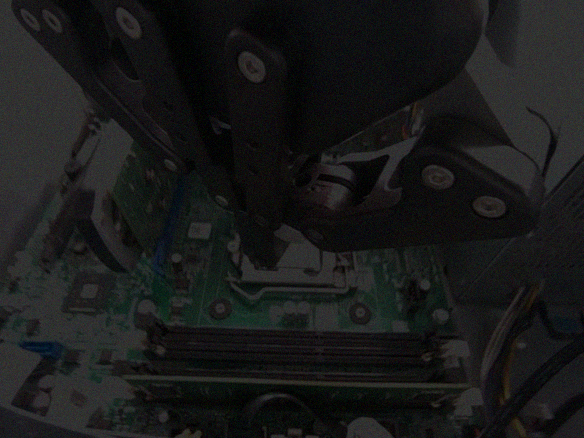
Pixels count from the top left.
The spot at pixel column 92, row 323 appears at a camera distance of 7 inches.
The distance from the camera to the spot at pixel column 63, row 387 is 4 inches.
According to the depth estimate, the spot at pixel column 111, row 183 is 6 inches from the camera.
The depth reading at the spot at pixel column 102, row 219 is 6 inches.
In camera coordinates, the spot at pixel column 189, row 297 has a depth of 8 inches.
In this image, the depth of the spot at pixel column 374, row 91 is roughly 3 inches.
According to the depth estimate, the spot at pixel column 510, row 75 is 3 inches from the camera.
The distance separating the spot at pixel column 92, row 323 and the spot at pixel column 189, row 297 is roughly 2 inches.
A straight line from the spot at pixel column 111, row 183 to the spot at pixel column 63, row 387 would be 3 inches long.
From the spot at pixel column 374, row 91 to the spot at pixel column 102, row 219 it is 5 inches.
